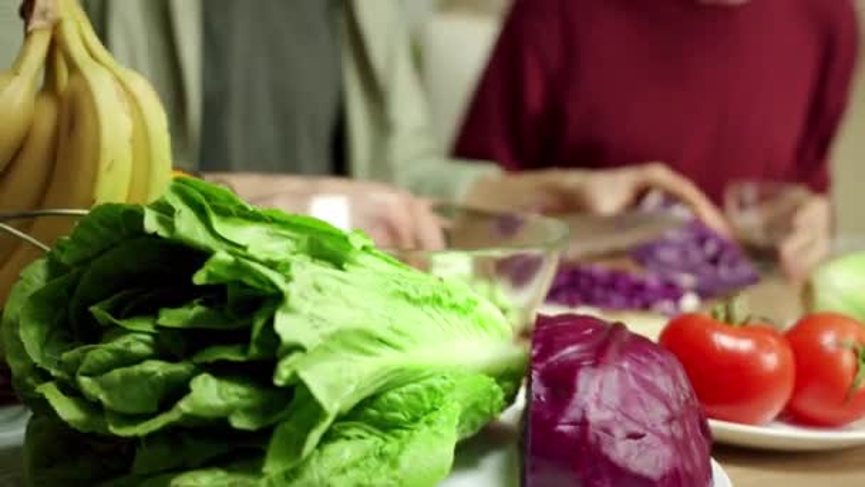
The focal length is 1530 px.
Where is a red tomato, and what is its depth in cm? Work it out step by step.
Position in the image: (733, 366)
Edges: (667, 325), (788, 399)
Apparent size = sqrt((788 - 667)^2 + (399 - 325)^2) = 142 px
Real size ≈ 7.8 cm
Distance = focal length * real size / apparent size = 1530 * 7.8 / 142 = 84.0 cm
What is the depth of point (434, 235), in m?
1.045
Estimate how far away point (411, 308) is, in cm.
73.1
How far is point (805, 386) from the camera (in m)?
0.852
